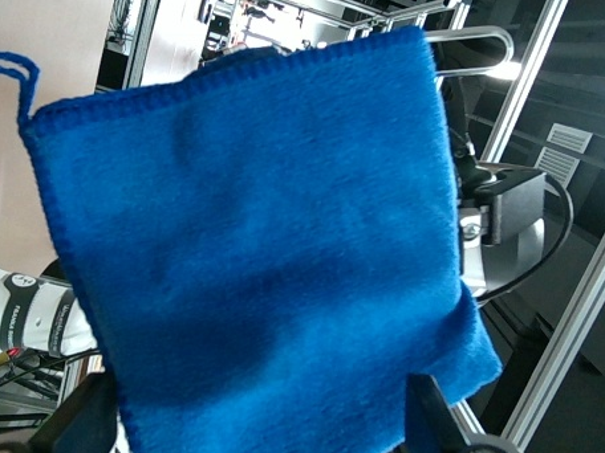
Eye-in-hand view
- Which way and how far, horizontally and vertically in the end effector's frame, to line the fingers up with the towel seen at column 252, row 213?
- left 0.1 in, up 2.4 in
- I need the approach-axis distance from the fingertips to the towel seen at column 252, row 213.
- 0.3 in
